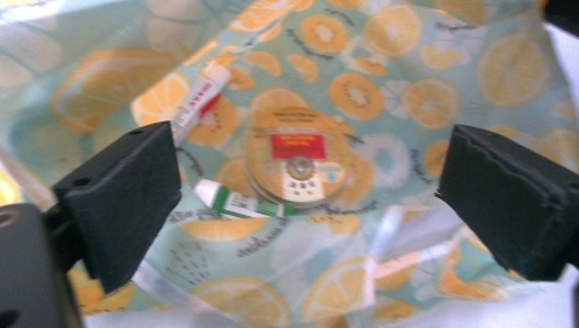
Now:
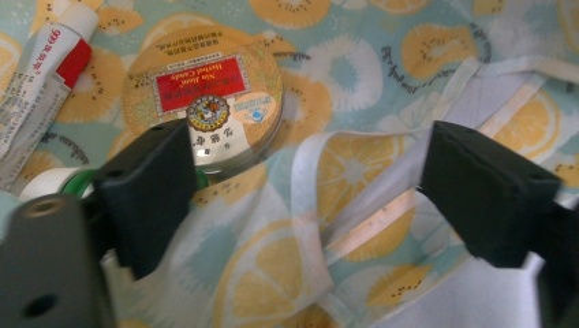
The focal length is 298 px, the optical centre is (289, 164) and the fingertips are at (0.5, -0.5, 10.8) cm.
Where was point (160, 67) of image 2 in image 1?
[274, 128]
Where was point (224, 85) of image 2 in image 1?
[313, 151]
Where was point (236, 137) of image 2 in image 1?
[316, 188]
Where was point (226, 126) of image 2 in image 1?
[311, 180]
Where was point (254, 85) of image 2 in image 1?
[333, 157]
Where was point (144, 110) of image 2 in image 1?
[260, 154]
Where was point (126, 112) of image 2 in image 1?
[248, 153]
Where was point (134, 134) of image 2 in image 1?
[252, 169]
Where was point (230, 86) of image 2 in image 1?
[317, 153]
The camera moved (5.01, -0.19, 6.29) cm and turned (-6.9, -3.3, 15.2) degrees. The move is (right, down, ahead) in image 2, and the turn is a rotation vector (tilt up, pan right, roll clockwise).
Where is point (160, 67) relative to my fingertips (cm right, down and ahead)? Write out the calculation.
Same point in image 1: (274, 128)
Lens distortion: small
With the camera's turn undone = (274, 128) rotated by (6.9, 3.3, -15.2) degrees = (277, 94)
Disparity in x = 277 - 160 = 117 px
Pixels from centre = 277 - 289 = -12 px
Depth = (focal length * move right - pixels from centre * move ahead) / disparity = (298 * 5.01 - (-12) * 6.29) / 117 = (1492.98 - (-75.48)) / 117 = 1568.46 / 117 = 13.4 cm
Right of the camera = (x - centre x) * depth / focal length = (160 - 289) * 13.4 / 298 = -5.8 cm
Down from the camera = (y - centre y) * depth / focal length = (67 - 164) * 13.4 / 298 = -4.4 cm
From the fingertips = (right, down, depth) - fingertips = (-5.8, -4.4, 13.4) - (0.5, -0.5, 10.8) = (-6.3, -3.9, 2.6) cm
If I closed now, would that point be between the fingertips? no
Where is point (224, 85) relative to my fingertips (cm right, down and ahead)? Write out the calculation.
Same point in image 1: (313, 151)
Lens distortion: small
With the camera's turn undone = (313, 151) rotated by (6.9, 3.3, -15.2) degrees = (322, 107)
Disparity in x = 322 - 224 = 98 px
Pixels from centre = 322 - 289 = 33 px
Depth = (focal length * move right - pixels from centre * move ahead) / disparity = (298 * 5.01 - 33 * 6.29) / 98 = (1492.98 - 207.57) / 98 = 1285.41 / 98 = 13.1 cm
Right of the camera = (x - centre x) * depth / focal length = (224 - 289) * 13.1 / 298 = -2.9 cm
Down from the camera = (y - centre y) * depth / focal length = (85 - 164) * 13.1 / 298 = -3.5 cm
From the fingertips = (right, down, depth) - fingertips = (-2.9, -3.5, 13.1) - (0.5, -0.5, 10.8) = (-3.4, -3.0, 2.3) cm
If I closed now, would that point be between the fingertips? no
